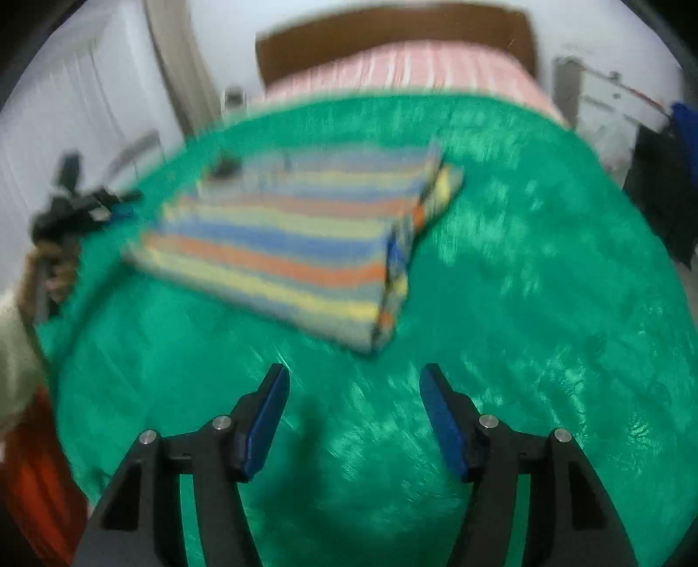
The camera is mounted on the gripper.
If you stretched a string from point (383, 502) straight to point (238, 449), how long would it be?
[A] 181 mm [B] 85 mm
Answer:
B
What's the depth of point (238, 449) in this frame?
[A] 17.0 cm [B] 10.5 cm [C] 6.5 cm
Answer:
C
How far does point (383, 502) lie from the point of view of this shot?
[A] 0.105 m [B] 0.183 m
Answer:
A
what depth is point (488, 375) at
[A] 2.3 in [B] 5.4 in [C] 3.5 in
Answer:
B
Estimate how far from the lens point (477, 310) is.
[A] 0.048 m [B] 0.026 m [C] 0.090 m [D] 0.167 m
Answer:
D
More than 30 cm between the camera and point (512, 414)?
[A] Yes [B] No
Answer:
B
